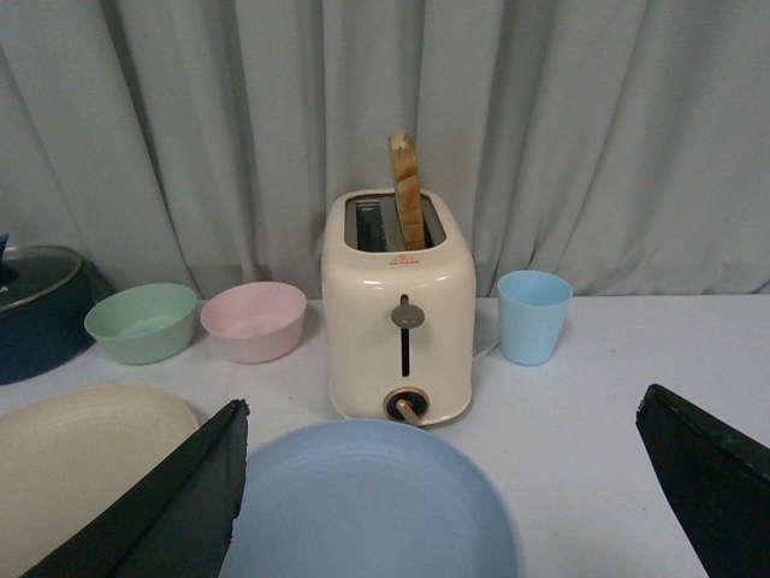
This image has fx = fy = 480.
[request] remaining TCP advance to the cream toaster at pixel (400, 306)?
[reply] 8.9 in
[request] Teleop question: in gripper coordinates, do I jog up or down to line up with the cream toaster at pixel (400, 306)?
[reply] Down
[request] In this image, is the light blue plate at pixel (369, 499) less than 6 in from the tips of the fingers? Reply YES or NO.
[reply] NO
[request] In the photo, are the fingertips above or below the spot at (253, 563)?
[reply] Above
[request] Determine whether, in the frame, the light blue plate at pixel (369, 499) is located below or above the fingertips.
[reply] Below
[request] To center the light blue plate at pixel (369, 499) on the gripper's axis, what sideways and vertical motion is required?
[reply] Left: 0.8 in, down: 9.9 in
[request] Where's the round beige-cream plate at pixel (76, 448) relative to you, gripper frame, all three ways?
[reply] Left: 11.1 in, down: 10.2 in, forward: 8.6 in
